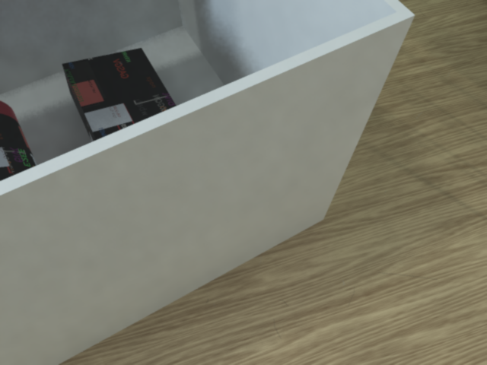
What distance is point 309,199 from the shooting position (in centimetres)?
28.6

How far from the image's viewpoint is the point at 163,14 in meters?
0.45

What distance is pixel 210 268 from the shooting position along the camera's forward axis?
0.982ft

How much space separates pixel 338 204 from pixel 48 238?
0.870 ft

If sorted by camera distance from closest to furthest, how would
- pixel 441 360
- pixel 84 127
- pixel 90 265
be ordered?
1. pixel 90 265
2. pixel 441 360
3. pixel 84 127

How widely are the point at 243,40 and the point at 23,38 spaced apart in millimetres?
233

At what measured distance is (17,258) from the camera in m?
0.16

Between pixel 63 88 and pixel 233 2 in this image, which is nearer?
pixel 233 2

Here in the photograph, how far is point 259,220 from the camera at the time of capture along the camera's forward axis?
26.7 cm

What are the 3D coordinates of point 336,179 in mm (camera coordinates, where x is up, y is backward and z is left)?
(2, -279, -67)

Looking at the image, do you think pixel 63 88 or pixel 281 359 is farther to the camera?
pixel 63 88

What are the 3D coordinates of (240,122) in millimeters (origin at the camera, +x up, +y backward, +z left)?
(25, -158, 1)

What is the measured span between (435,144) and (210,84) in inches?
9.63

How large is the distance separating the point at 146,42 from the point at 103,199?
0.36 m

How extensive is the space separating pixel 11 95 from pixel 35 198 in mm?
359

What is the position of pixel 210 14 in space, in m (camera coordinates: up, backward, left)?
(0.159, -0.365, 0.031)

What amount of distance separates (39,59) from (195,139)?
1.148 ft

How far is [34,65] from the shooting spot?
417 mm

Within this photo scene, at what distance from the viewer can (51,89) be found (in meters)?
0.43

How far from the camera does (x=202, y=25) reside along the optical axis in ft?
1.32

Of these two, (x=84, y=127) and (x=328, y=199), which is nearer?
(x=328, y=199)

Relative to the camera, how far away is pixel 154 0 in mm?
427

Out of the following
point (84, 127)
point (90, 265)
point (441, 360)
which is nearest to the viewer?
point (90, 265)
